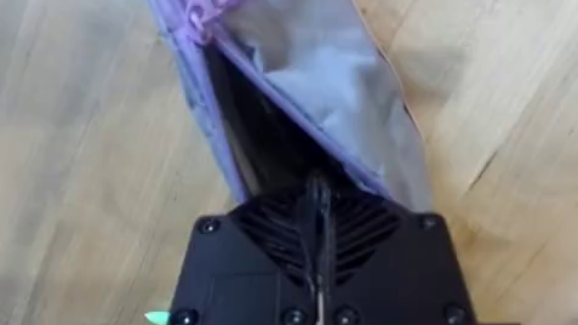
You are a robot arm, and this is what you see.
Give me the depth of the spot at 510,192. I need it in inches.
Looks like 10.8 inches.
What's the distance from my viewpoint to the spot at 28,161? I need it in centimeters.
Its depth is about 28.4 centimeters.
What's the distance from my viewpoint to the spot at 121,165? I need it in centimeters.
28.2 centimeters or so.
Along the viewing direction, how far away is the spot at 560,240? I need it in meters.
Approximately 0.282 meters.
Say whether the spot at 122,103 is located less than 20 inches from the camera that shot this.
yes
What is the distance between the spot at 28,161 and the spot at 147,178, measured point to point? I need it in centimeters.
They're about 7.3 centimeters apart.
